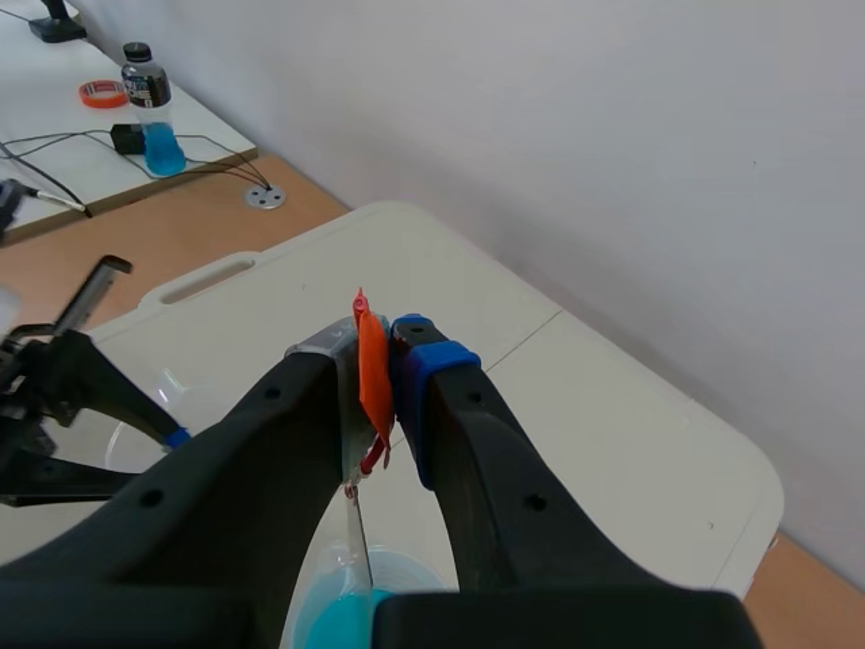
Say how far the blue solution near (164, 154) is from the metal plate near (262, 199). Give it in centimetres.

about 19.6 centimetres

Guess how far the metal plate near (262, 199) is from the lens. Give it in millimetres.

about 988 millimetres

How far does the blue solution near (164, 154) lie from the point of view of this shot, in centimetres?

about 96.9 centimetres

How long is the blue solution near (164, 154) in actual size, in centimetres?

about 9.5 centimetres

